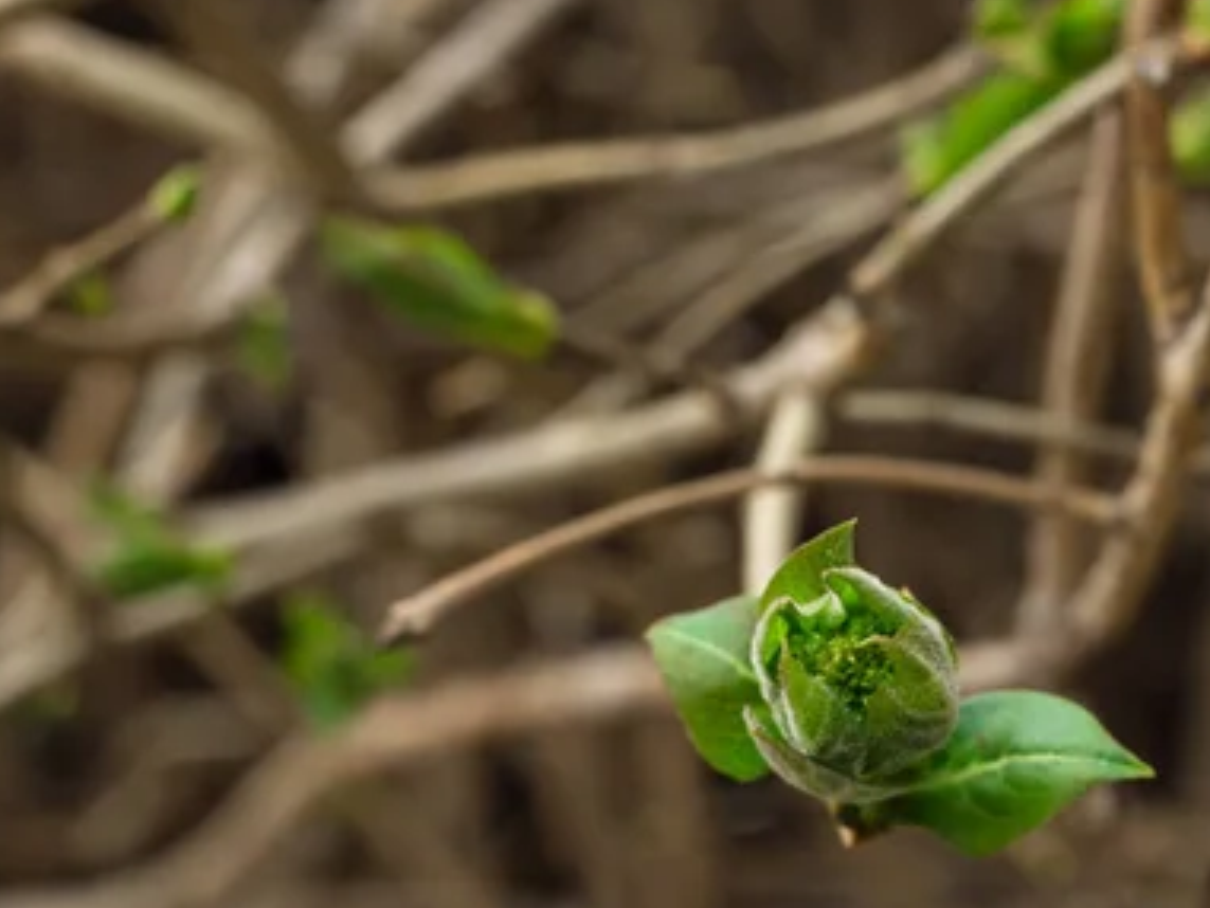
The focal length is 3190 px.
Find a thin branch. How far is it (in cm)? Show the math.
Location: (719, 490)
Opposite edges: (389, 611), (1100, 496)
Apparent size = sqrt((1100 - 389)^2 + (611 - 496)^2) = 720 px
Physical size ≈ 6.1 cm
Distance from the camera = focal length * physical size / apparent size = 3190 * 6.1 / 720 = 27.0 cm
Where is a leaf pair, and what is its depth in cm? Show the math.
Location: (871, 706)
Opposite edges: (662, 623), (1144, 776)
Apparent size = sqrt((1144 - 662)^2 + (776 - 623)^2) = 506 px
Physical size ≈ 3.7 cm
Distance from the camera = focal length * physical size / apparent size = 3190 * 3.7 / 506 = 23.3 cm
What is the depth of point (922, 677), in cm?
22.5
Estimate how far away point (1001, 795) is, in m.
0.235
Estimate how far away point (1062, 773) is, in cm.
23.2
